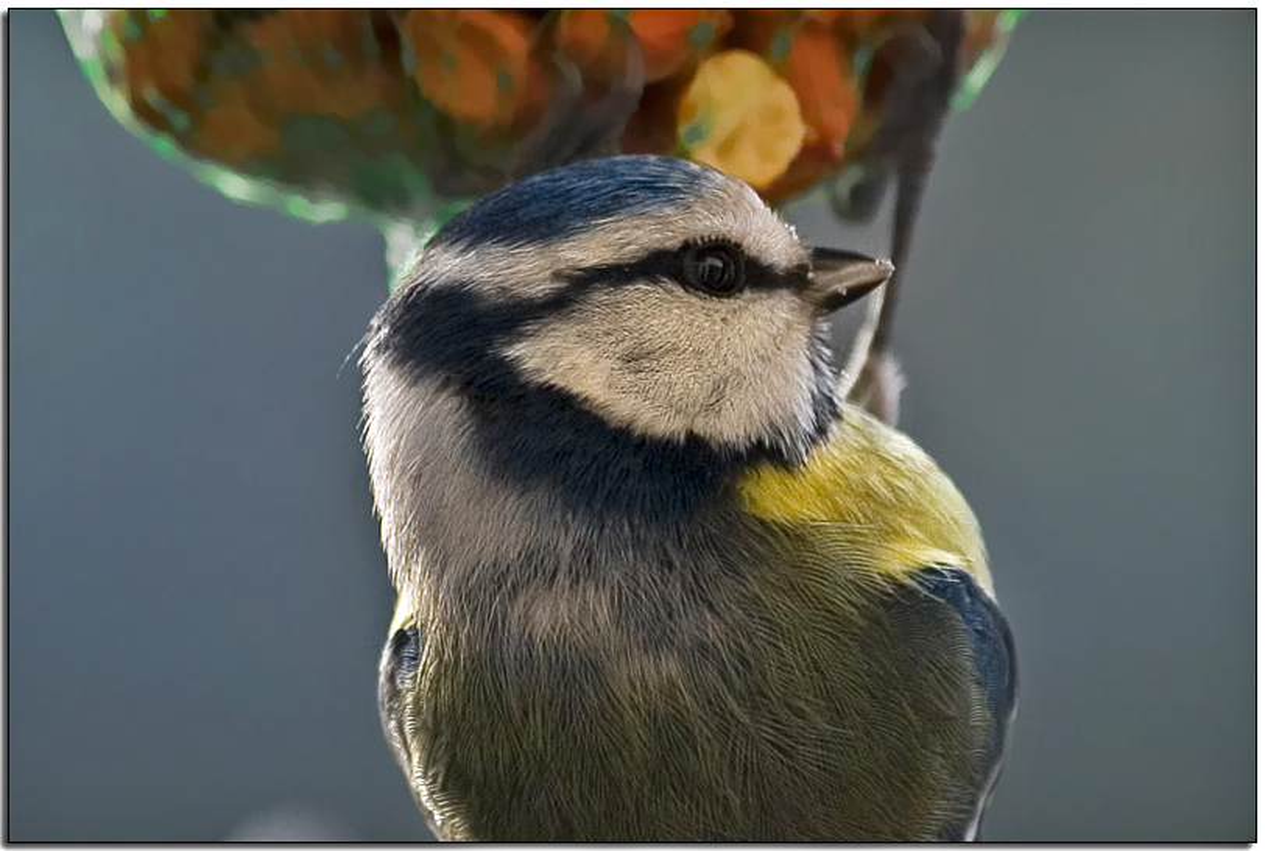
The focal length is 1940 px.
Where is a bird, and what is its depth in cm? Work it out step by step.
Pixel: (664, 535)
Edge pixels: (472, 208), (851, 839)
Apparent size = sqrt((851 - 472)**2 + (839 - 208)**2) = 736 px
Physical size ~ 4.2 cm
Distance from the camera = focal length * physical size / apparent size = 1940 * 4.2 / 736 = 11.1 cm
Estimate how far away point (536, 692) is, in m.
0.111
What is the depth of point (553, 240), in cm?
10.6
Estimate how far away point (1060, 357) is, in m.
0.130
